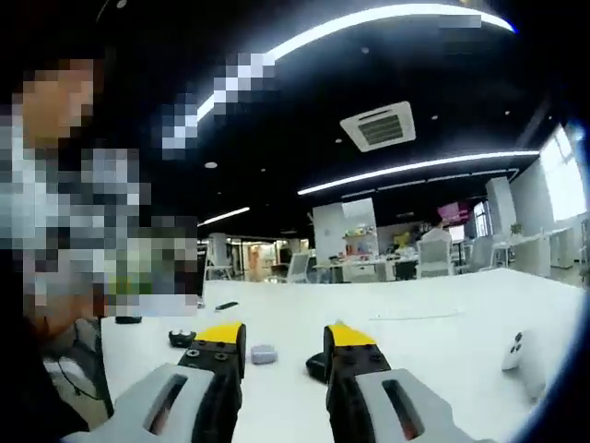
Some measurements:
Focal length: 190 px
**Question:** Guess how far the small grey case at (x=264, y=354) is from the lens.
A. 0.16 metres
B. 0.29 metres
C. 0.08 metres
D. 0.05 metres
**Answer:** B.

**Question:** Guess how far the point at (x=209, y=334) is from the lens.
A. 0.09 metres
B. 0.04 metres
**Answer:** A.

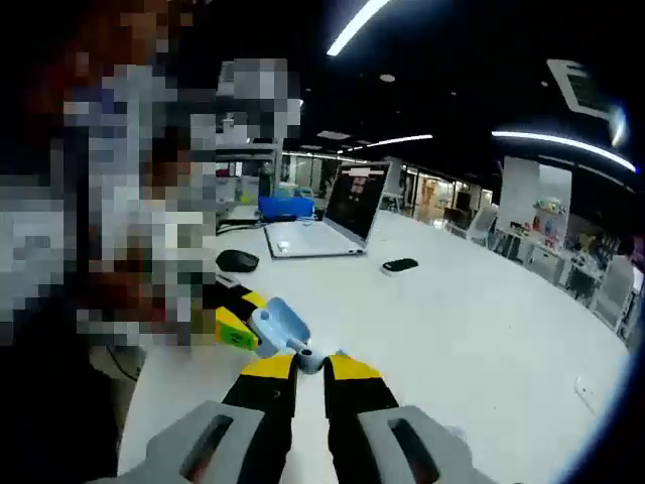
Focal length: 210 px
**Question:** Guess how far the open pale-blue earbud case at (x=279, y=325) is from the lens.
A. 0.36 metres
B. 0.18 metres
C. 0.09 metres
D. 0.73 metres
**Answer:** B.

**Question:** Guess how far the white earbud at (x=308, y=356) is from the lens.
A. 0.05 metres
B. 0.11 metres
**Answer:** B.

